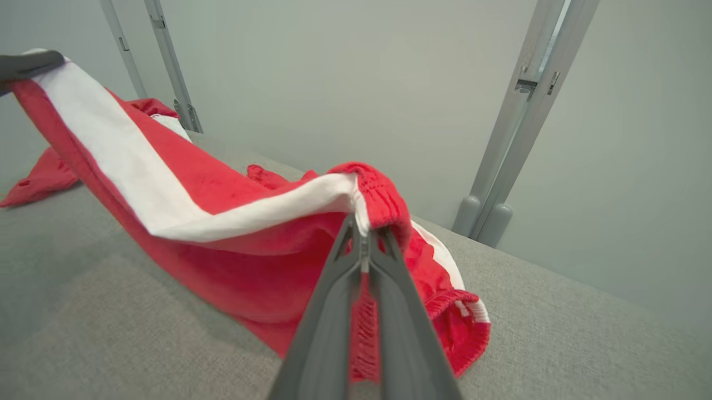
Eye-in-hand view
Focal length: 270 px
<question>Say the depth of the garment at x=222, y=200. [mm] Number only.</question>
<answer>171</answer>
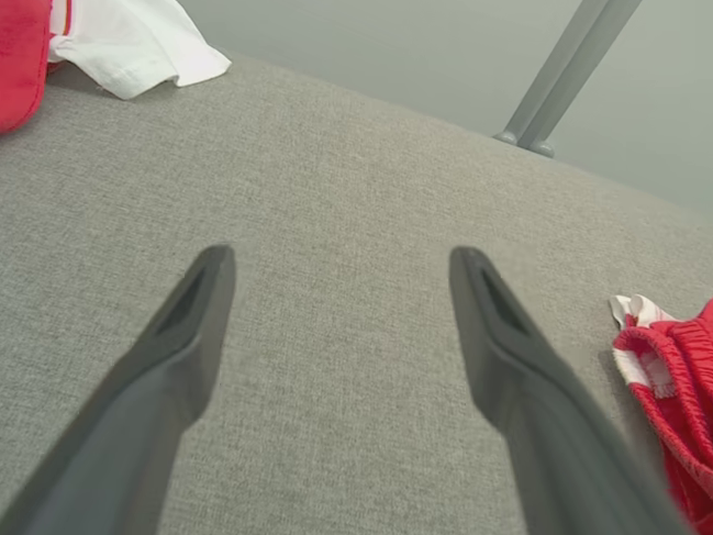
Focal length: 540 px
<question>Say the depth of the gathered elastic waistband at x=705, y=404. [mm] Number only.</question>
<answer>243</answer>
